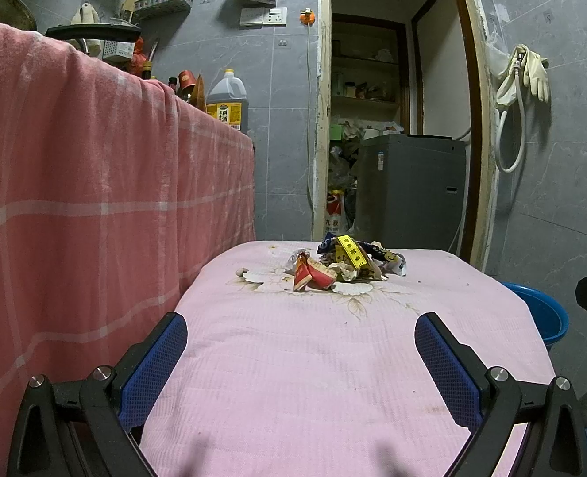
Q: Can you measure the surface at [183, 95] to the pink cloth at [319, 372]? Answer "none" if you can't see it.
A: 898 millimetres.
